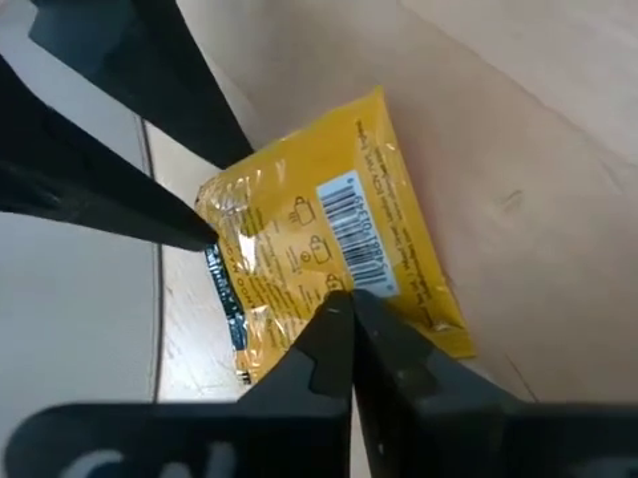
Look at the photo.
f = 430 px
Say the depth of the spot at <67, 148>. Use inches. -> About 3.9 in.
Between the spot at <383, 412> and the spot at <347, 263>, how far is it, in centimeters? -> About 4.5 cm.
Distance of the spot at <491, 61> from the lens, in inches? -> About 4.0 in.
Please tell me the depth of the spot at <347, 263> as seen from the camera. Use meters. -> About 0.111 m.
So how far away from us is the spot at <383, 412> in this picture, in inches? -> About 2.9 in.
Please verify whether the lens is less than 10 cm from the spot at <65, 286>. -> No.
